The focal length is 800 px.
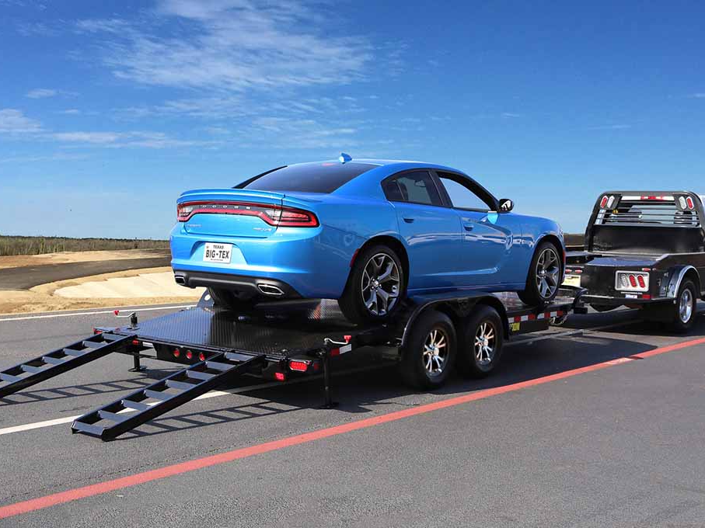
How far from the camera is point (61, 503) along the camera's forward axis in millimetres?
4393

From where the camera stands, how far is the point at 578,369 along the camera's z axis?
8.74 m

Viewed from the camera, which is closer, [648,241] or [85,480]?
[85,480]

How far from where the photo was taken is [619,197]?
43.9ft

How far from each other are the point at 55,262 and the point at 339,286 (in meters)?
24.9

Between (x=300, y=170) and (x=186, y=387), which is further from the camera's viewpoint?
(x=300, y=170)

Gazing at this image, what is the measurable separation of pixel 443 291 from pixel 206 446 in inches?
133

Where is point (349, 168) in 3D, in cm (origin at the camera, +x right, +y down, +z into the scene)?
(-3, -93, 771)

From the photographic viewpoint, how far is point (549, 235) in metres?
9.49

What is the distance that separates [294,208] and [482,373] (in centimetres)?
267

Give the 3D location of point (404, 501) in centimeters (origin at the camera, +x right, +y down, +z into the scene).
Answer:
(29, 133, 446)

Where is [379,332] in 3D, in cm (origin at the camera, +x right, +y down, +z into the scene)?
(24, 60, 697)

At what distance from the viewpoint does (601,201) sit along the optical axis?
1355cm

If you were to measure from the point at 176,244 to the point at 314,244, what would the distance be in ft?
4.96

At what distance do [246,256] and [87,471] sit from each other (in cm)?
236

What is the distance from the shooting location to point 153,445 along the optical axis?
5517 mm

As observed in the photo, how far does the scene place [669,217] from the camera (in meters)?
12.9

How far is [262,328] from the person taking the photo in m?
7.36

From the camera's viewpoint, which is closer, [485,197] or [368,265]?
[368,265]

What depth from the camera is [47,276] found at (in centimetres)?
2172

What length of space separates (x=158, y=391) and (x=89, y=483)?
1370 millimetres

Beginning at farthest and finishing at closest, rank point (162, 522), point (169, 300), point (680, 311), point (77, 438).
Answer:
point (169, 300), point (680, 311), point (77, 438), point (162, 522)

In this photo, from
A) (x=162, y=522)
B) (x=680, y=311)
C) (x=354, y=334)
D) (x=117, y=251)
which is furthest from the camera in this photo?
(x=117, y=251)
